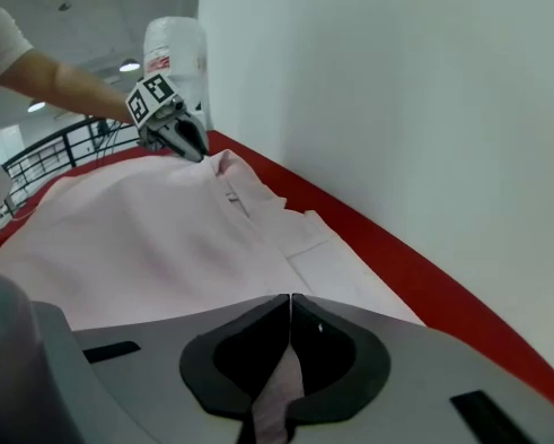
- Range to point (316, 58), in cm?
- Maybe 17.2 centimetres.
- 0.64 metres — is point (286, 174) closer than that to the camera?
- yes
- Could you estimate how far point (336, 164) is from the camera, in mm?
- It's about 215 millimetres away.
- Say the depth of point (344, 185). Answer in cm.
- 21.6 centimetres or so.
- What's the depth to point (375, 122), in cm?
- About 14.9 centimetres from the camera.
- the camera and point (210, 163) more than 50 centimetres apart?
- no
